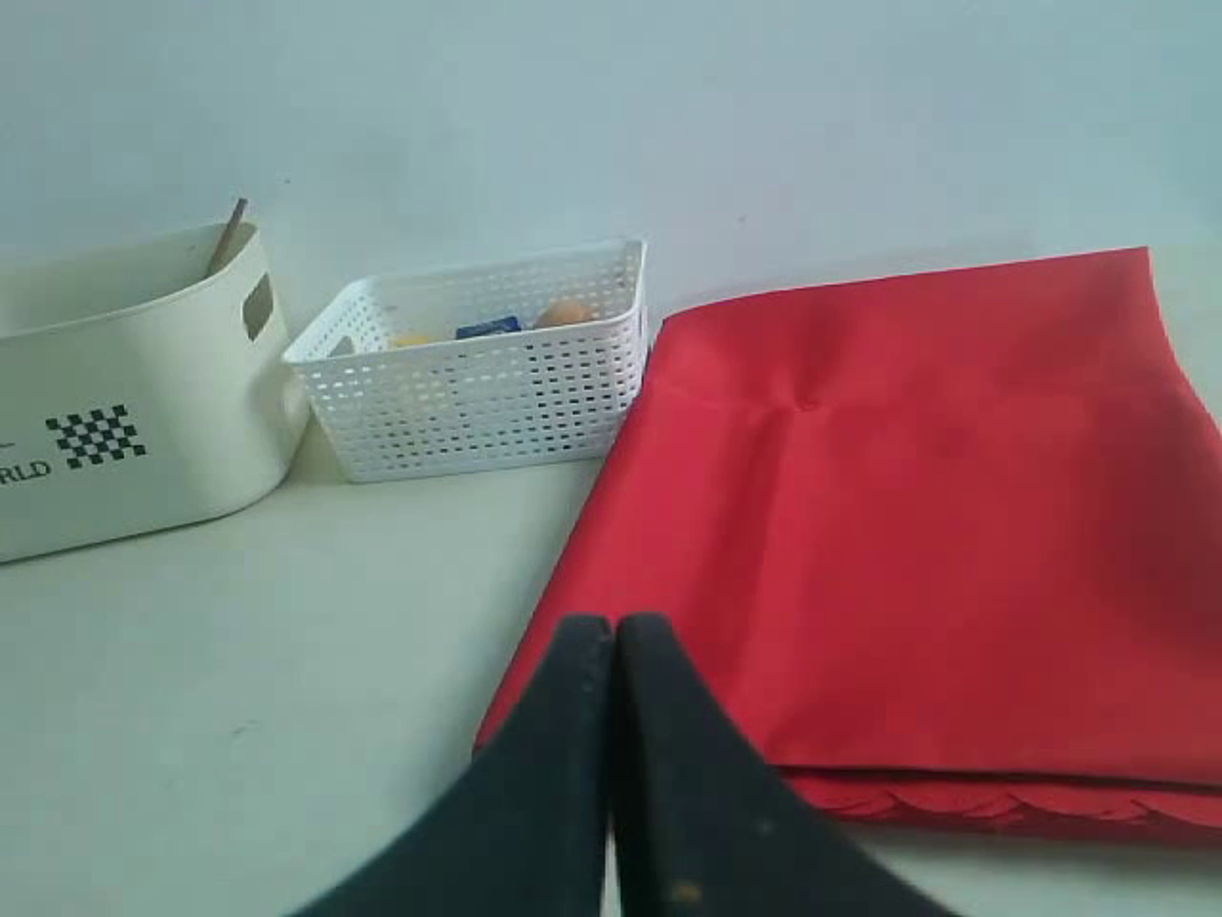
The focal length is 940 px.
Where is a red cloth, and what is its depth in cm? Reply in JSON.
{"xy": [913, 507], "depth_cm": 44.6}
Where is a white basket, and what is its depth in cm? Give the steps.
Pixel: (524, 396)
Edge pixels: (309, 393), (645, 342)
Size in the image = √((645 − 309)² + (393 − 342)²) = 340 px
Real size ≈ 20.2 cm
Depth = focal length × real size / size in the image = 940 × 20.2 / 340 = 55.8 cm
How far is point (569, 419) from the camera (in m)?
0.56
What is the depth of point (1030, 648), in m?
0.35
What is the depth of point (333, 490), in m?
0.59
